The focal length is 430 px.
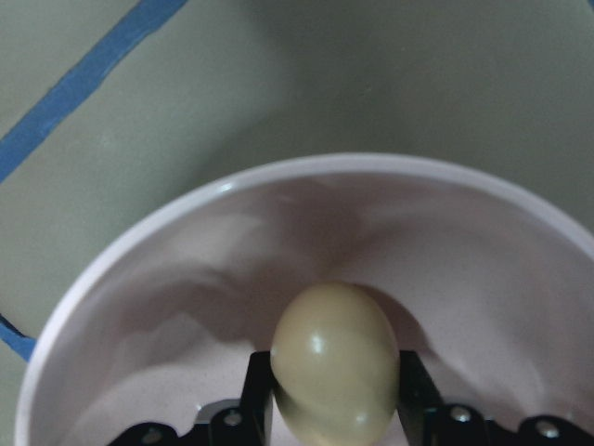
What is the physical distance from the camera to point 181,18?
0.459ft

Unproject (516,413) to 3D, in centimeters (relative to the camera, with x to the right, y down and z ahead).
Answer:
(7.6, 6.6, 15.1)

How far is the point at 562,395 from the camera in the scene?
0.474ft

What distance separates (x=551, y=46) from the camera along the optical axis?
14.5cm

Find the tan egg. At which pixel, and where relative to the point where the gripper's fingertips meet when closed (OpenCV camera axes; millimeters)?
(334, 373), offset (-2, -14, -33)

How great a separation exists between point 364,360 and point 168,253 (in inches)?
2.95

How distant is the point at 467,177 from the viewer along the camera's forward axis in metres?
0.152

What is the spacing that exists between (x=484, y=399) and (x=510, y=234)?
0.197ft

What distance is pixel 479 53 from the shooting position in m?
0.145

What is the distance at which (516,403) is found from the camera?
151 mm

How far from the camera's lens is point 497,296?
151mm

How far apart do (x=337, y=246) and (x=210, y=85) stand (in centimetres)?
7.0

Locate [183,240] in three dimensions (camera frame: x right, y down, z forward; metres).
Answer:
(-0.040, 0.005, 0.149)

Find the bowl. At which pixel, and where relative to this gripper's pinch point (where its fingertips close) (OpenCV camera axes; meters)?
(187, 308), offset (-0.053, -0.028, -0.006)

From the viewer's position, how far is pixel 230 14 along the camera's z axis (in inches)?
5.51
